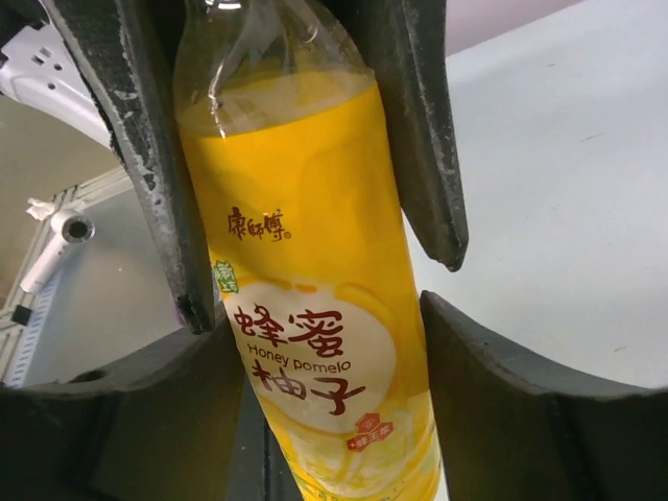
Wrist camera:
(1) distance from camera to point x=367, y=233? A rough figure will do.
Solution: Roughly 98 millimetres.
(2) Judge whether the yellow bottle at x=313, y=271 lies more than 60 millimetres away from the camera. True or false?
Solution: True.
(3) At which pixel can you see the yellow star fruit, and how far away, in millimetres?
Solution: No yellow star fruit visible.
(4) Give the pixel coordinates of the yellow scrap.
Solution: Not in view.
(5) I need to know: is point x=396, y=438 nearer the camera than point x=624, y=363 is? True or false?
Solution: True.
